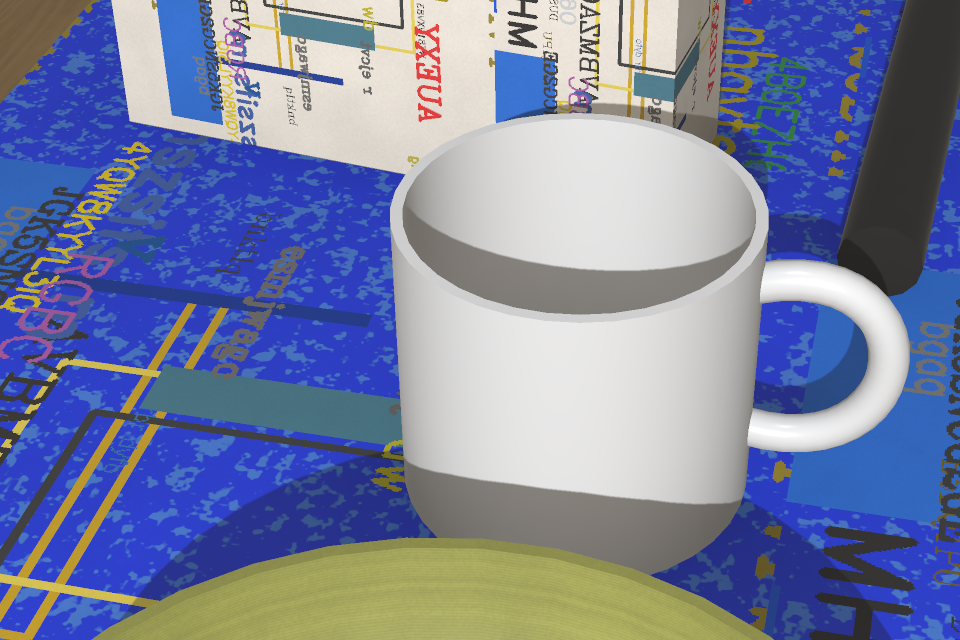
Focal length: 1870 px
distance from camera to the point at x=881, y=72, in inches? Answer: Approximately 26.0 in
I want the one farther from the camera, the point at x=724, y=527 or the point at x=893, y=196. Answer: The point at x=893, y=196
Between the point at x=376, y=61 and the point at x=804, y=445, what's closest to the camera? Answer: The point at x=804, y=445
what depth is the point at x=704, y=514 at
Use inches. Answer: Approximately 18.2 in
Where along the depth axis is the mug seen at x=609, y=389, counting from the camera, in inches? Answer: Approximately 16.7 in
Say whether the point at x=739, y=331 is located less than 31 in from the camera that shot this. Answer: Yes
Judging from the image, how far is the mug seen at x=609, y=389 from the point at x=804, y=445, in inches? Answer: Approximately 2.8 in
